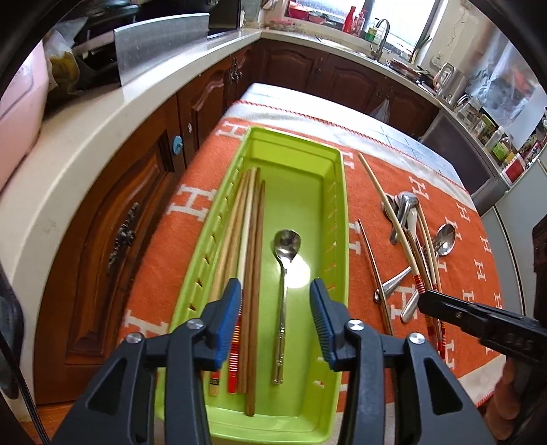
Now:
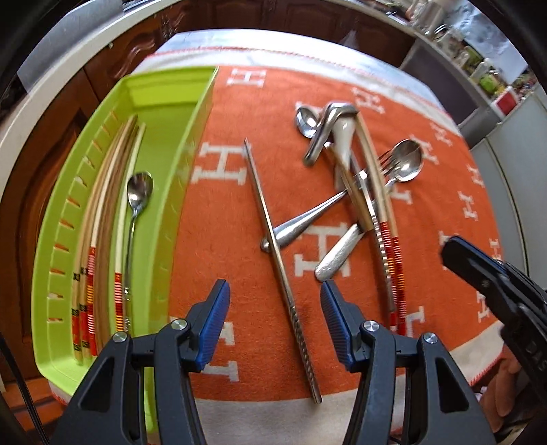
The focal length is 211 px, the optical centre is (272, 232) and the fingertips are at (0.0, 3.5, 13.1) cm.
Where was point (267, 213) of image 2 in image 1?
[378, 276]
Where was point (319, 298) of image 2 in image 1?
[403, 333]
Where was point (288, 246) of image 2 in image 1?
[387, 299]
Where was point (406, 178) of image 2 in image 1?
[445, 253]
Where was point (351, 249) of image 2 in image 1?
[417, 302]
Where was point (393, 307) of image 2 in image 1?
[440, 338]
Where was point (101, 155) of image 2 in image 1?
[232, 197]
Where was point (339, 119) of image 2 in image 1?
[410, 209]
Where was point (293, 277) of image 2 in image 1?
[390, 319]
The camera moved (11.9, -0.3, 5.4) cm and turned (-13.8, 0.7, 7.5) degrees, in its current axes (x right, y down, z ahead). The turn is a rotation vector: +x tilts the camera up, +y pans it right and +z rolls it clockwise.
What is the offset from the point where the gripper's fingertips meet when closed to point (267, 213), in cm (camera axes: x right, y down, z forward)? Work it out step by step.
Match in image 1: (378, 276)
Lens distortion: too large to triangulate
Depth by eye ≈ 15.9 cm
Right of the camera = (x − centre x) × depth ÷ focal length = (267 − 272) × 15.9 ÷ 211 = -0.4 cm
Down from the camera = (y − centre y) × depth ÷ focal length = (213 − 232) × 15.9 ÷ 211 = -1.4 cm
Offset = (right, down, depth) − fingertips = (-0.4, -1.4, 15.9) − (0.0, 3.5, 13.1) = (-0.4, -4.9, 2.8) cm
Between the fingers? no
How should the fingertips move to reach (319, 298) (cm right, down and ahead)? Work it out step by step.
Match in image 1: (403, 333)
Lens distortion: too large to triangulate
Depth by eye ≈ 14.8 cm
Right of the camera ≈ 3.5 cm
Down from the camera ≈ 4.9 cm
Offset = (right, down, depth) − fingertips = (3.5, 4.9, 14.8) − (0.0, 3.5, 13.1) = (3.5, 1.4, 1.7) cm
Between the fingers? maybe
